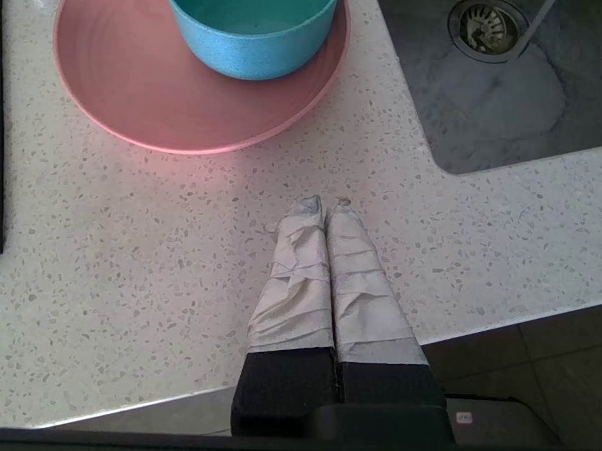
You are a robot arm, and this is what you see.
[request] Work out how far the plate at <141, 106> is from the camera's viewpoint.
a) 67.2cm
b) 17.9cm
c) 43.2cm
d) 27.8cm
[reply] d
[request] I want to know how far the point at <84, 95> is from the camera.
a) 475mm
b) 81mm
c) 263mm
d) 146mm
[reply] c
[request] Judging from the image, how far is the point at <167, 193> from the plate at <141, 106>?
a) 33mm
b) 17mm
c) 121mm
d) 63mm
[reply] d
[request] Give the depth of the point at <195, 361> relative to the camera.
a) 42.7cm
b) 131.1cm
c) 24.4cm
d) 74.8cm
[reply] c
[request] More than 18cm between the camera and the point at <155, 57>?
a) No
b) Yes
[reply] b
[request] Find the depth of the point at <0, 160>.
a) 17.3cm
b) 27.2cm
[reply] b
